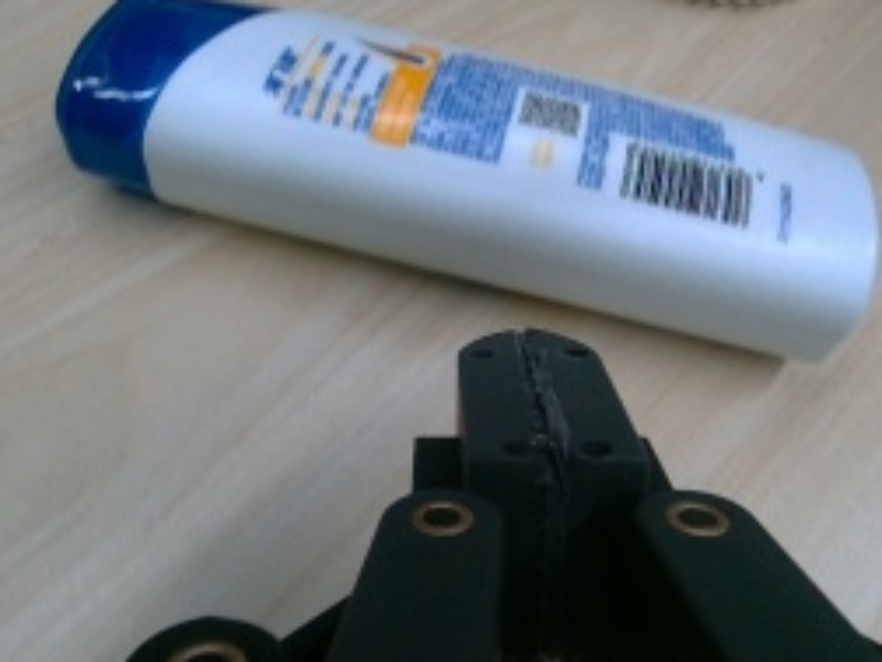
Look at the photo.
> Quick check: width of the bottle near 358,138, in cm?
4.7
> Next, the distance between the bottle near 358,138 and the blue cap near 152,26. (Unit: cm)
5.2
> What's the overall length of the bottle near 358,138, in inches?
6.6
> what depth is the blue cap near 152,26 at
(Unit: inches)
6.2
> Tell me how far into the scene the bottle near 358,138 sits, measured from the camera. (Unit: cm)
15.0
